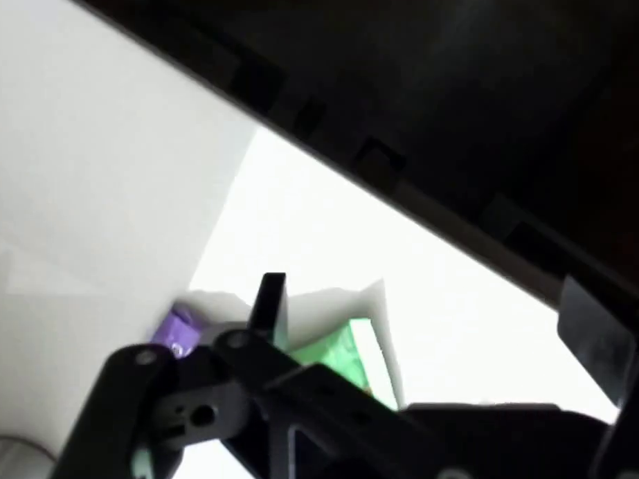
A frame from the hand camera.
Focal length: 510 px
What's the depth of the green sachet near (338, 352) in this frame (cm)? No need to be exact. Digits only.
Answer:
32
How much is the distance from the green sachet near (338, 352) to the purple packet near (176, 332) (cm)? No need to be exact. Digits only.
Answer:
10
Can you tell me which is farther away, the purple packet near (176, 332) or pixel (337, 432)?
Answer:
purple packet near (176, 332)
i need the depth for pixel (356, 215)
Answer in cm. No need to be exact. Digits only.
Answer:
30
